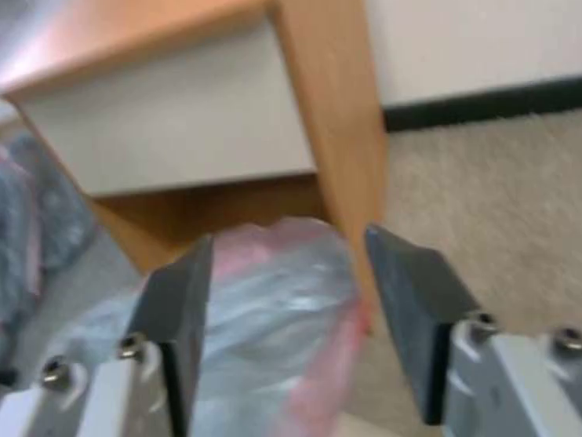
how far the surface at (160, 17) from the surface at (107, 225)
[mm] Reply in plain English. A straight line from the surface at (160, 17) to the surface at (107, 225) would be 331 mm long.
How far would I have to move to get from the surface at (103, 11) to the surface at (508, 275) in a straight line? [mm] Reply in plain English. The real-world distance between the surface at (103, 11) and the surface at (508, 275) is approximately 642 mm.
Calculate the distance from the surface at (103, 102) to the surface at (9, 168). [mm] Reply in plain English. The surface at (103, 102) and the surface at (9, 168) are 608 mm apart.
